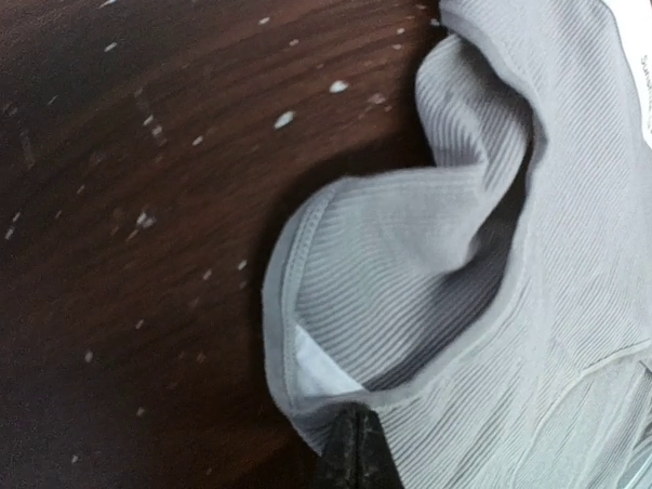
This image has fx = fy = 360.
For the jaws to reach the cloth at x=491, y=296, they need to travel 3.9 cm to the right, 3.1 cm up and 2.0 cm forward.
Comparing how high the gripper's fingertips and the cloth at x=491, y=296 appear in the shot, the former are lower.
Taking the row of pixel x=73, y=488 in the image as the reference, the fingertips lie above it.
